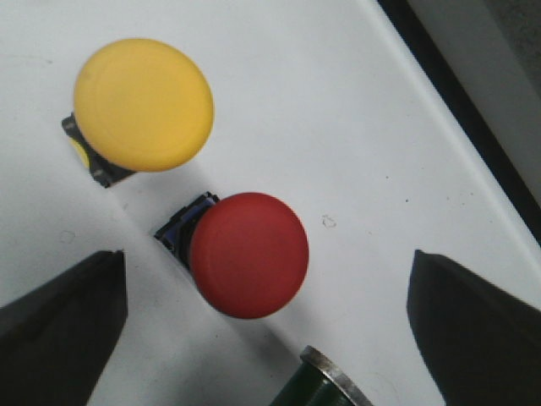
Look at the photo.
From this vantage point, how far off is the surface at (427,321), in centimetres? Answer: 10
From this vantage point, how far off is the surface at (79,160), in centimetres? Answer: 18
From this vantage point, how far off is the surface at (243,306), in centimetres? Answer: 12
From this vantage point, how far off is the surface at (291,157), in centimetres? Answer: 22
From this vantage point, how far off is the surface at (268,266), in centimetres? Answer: 13
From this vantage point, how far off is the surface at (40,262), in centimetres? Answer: 17
